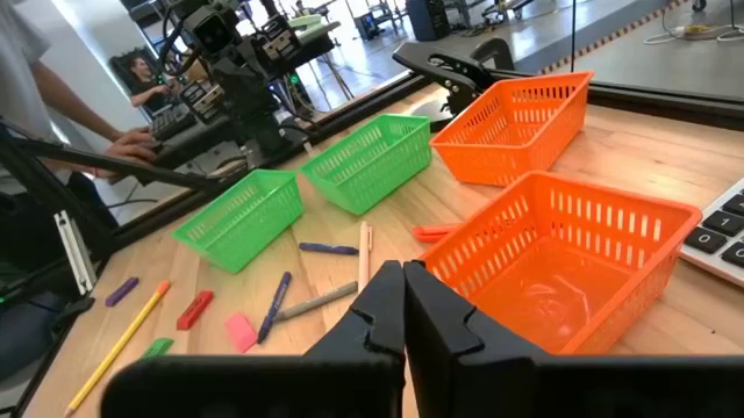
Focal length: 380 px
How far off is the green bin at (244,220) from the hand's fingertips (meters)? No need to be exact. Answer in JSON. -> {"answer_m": 0.37}
